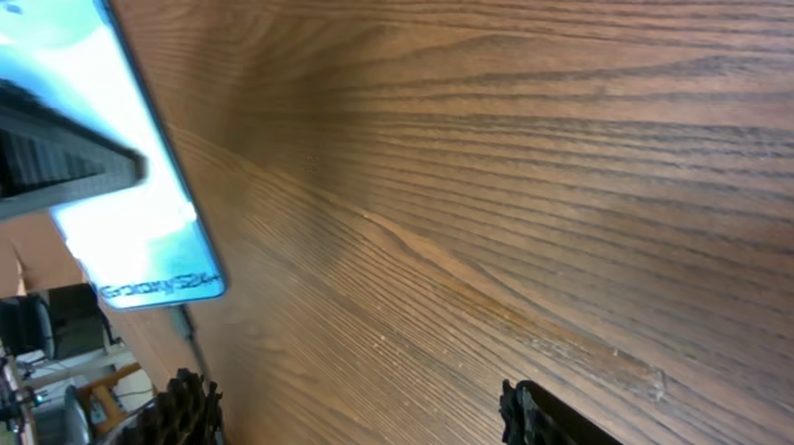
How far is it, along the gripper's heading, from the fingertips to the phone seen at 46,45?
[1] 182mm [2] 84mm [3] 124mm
[3]
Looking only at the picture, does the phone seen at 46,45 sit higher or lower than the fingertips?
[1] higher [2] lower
[1]
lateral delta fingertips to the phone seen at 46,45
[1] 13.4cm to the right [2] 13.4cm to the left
[2]
